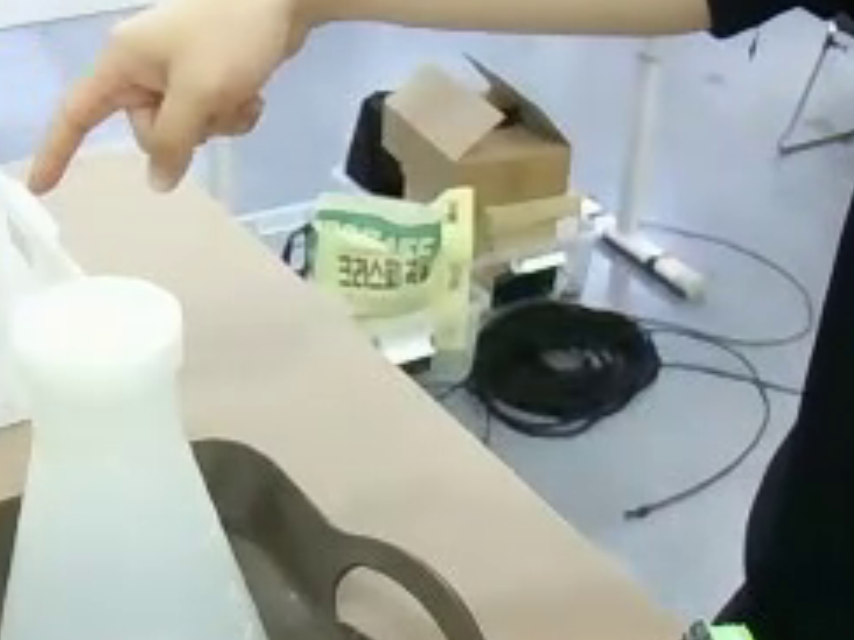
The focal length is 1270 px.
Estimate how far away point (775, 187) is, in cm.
285.9
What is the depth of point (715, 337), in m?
2.306
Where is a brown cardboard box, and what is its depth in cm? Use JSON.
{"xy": [488, 145], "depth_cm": 206.0}
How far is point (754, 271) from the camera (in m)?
2.526
